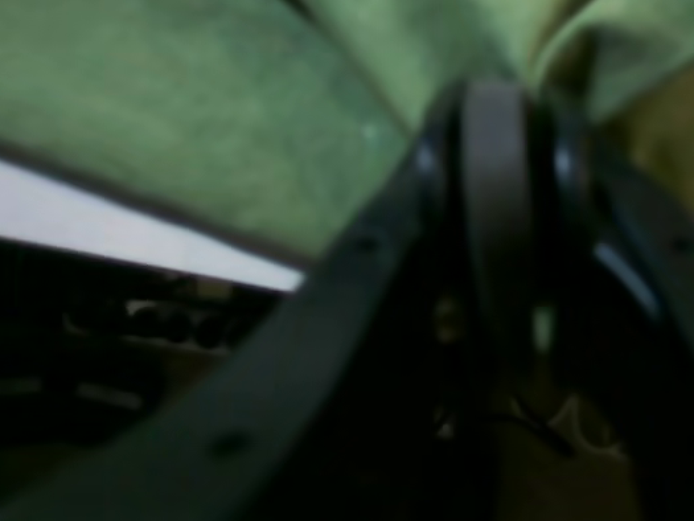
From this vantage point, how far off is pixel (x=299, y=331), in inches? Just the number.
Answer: 2.9
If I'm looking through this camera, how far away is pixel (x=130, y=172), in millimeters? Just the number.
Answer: 187
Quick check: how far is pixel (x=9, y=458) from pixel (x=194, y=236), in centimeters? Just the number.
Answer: 103.7
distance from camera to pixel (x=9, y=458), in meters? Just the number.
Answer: 1.115
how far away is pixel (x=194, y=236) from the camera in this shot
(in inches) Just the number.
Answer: 7.5
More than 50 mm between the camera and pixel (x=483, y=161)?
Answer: yes
